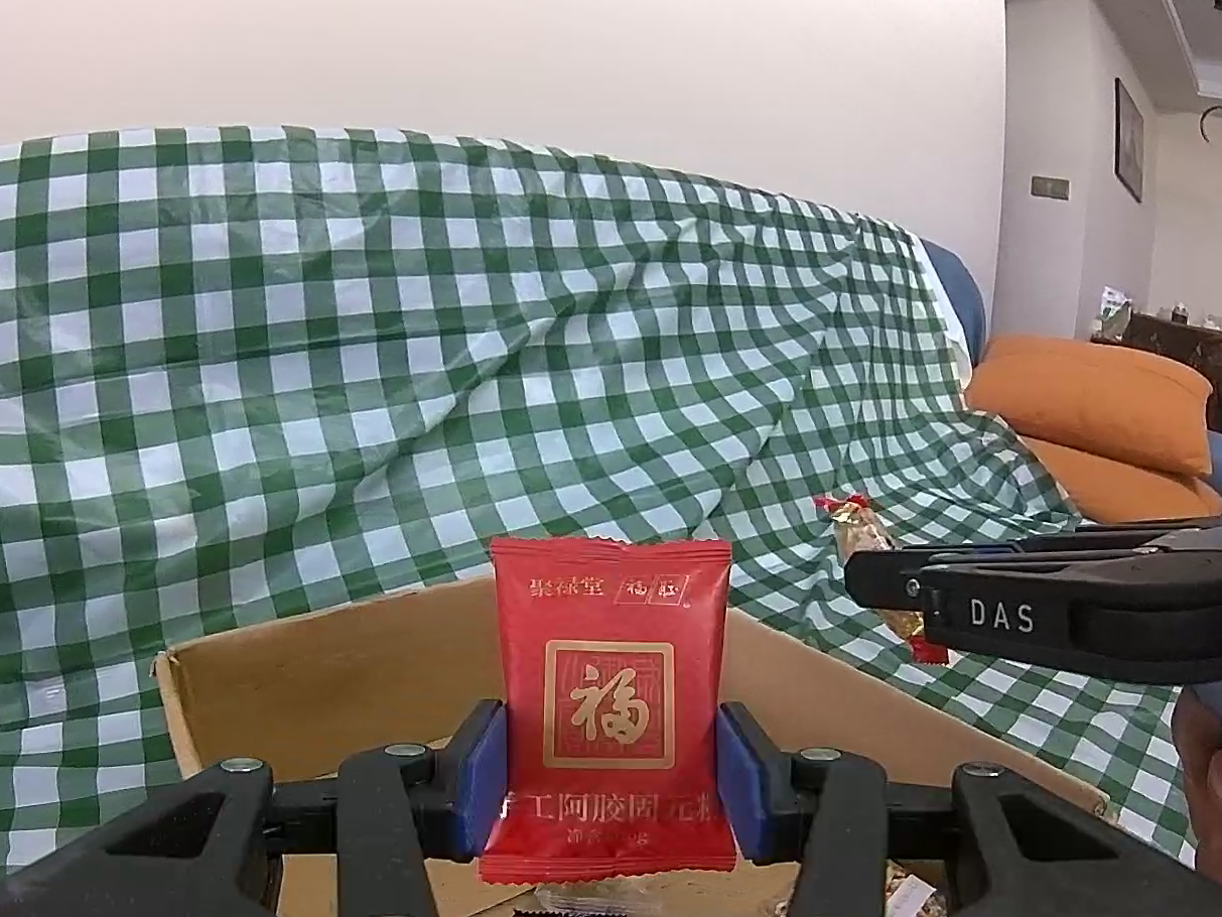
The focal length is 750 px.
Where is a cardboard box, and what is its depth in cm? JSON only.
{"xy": [296, 694], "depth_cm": 37.1}
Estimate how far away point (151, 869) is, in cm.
6.2
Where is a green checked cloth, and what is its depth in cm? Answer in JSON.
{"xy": [162, 385], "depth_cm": 50.4}
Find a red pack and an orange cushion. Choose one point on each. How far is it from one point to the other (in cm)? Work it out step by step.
Red pack: at (611, 631), depth ≈ 15.4 cm
Orange cushion: at (1119, 403), depth ≈ 108.9 cm
Offset across the image ≈ 92.2 cm
Depth offset = 108.9 − 15.4 = 93.5 cm
Total distance = √(offset across the image² + depth offset²) = √(92.2² + 93.5²) = 131.3 cm
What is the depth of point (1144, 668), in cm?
11.1
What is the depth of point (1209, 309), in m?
3.071
